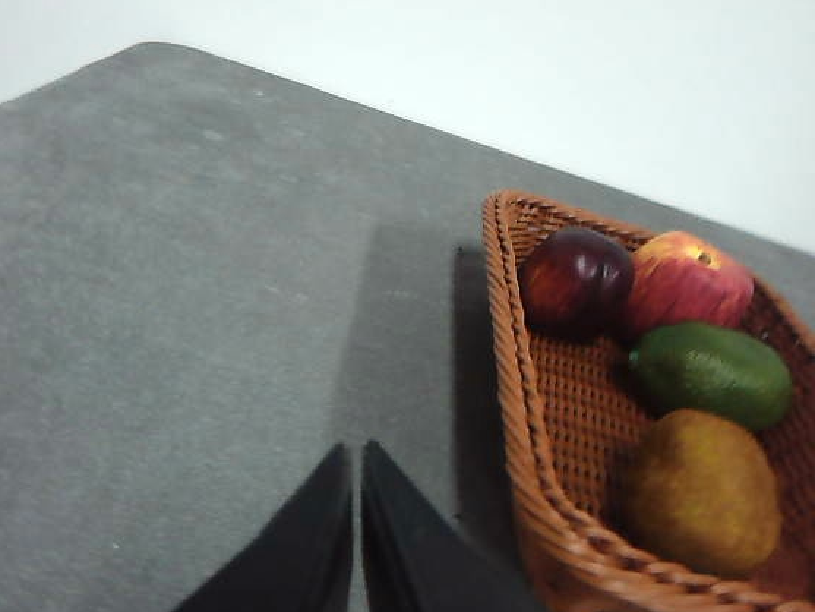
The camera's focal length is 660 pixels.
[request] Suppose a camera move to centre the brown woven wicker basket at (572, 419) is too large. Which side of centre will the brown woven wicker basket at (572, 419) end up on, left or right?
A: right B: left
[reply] B: left
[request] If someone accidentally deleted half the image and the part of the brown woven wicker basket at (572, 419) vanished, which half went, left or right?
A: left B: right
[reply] B: right
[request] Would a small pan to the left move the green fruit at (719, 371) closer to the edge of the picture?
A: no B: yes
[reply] B: yes
